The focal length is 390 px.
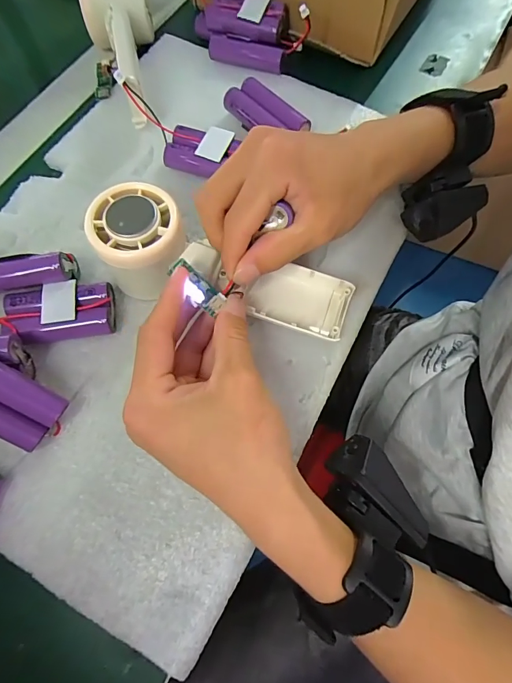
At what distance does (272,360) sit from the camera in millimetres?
249

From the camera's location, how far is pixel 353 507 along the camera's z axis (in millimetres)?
214

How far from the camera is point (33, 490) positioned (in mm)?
222

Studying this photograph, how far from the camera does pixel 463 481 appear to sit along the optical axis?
306mm

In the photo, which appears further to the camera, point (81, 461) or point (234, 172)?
point (81, 461)

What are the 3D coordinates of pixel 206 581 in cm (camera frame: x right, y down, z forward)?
(-2.7, 13.0, 21.0)

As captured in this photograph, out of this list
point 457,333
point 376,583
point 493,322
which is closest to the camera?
point 376,583

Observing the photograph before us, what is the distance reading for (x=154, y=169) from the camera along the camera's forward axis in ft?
1.014

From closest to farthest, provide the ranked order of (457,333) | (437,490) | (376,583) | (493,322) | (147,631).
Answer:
(376,583) < (147,631) < (493,322) < (437,490) < (457,333)

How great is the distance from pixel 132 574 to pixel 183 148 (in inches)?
11.28

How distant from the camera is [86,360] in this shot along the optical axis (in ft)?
0.830

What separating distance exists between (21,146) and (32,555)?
343 mm

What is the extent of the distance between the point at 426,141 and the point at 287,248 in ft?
0.383

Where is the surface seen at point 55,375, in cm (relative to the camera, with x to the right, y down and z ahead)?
(-12.8, 2.2, 24.8)

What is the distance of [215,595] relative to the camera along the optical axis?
21.1 centimetres

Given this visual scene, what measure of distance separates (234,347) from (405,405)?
23.9 cm

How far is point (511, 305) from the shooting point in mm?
277

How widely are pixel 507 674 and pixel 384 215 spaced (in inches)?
10.91

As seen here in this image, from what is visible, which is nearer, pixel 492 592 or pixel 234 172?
pixel 234 172

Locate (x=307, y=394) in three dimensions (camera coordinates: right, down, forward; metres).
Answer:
(0.033, 0.033, 0.244)

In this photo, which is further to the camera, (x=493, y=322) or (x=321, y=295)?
(x=493, y=322)

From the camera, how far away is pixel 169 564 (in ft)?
0.694

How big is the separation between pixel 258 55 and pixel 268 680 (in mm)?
569
